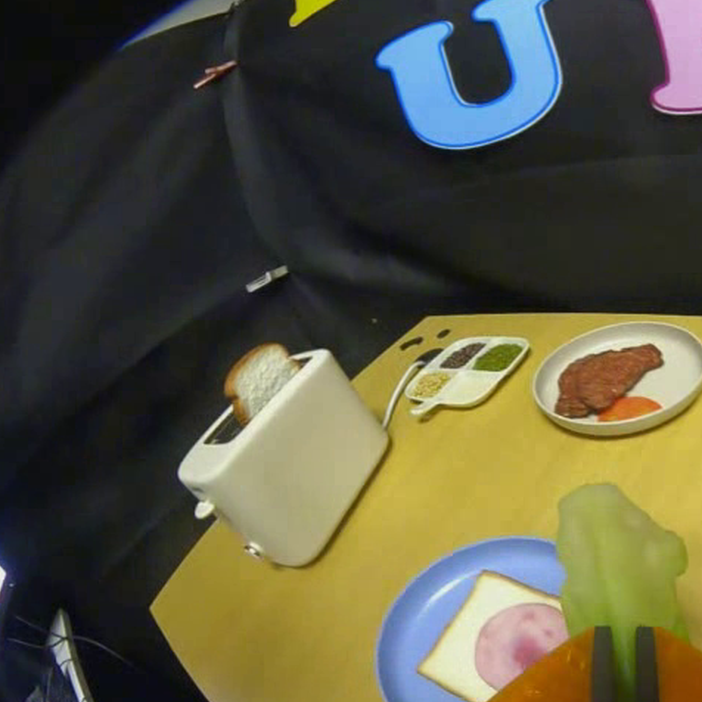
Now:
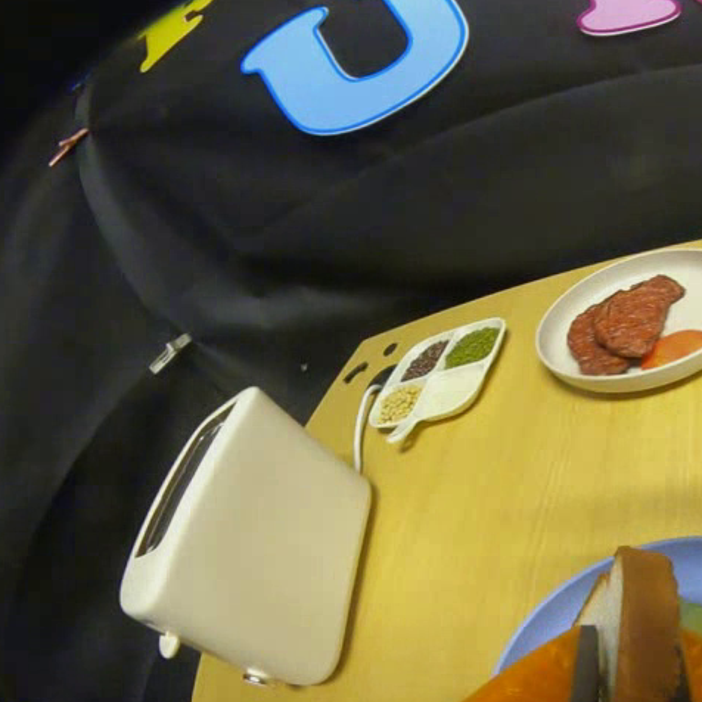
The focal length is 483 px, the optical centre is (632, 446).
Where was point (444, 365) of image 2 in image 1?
[473, 364]
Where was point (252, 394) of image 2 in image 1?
[325, 355]
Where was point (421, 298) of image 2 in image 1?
[480, 294]
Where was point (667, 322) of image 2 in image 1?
[635, 385]
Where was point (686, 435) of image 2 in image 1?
[598, 475]
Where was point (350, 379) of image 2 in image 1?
[404, 348]
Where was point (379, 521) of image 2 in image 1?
[384, 468]
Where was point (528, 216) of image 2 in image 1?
[581, 258]
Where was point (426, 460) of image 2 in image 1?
[433, 434]
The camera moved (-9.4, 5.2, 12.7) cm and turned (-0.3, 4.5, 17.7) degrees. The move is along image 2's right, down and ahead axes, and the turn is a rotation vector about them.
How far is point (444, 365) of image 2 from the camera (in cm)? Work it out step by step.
Match in image 1: (473, 364)
Lens distortion: too large to triangulate
Depth by eye ≈ 48.4 cm
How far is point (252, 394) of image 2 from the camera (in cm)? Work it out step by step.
Match in image 1: (325, 355)
Lens distortion: too large to triangulate
Depth by eye ≈ 27.2 cm
